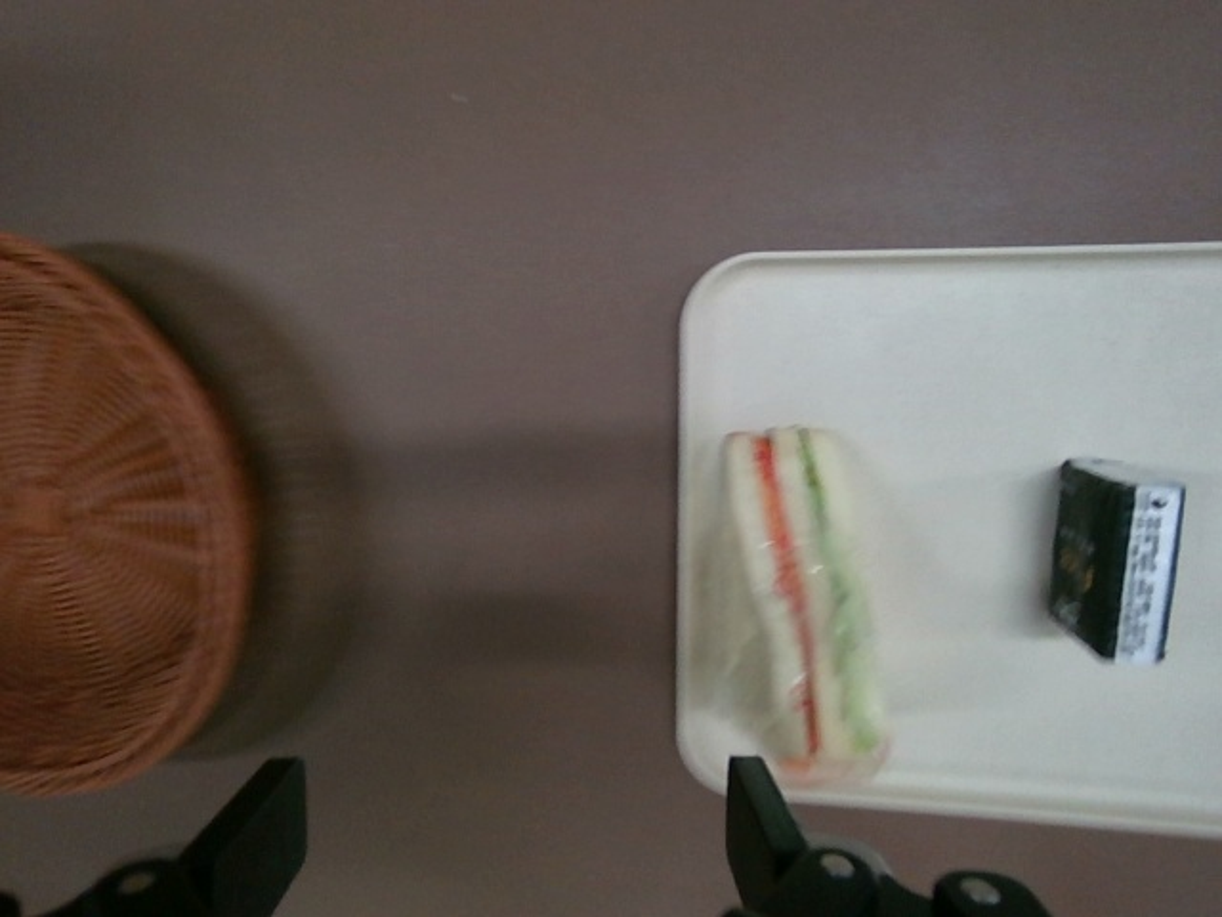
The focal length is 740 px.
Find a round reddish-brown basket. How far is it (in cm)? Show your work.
Location: (125, 497)
Edges: (126, 302), (126, 778)
Span in pixels = 778 − 302 = 476 px
True span ≈ 23.8 cm
Depth = focal length × true span ÷ span in pixels = 740 × 23.8 ÷ 476 = 37.0 cm
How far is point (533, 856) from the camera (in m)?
0.409
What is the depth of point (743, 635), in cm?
34.7
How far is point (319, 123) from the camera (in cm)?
36.0
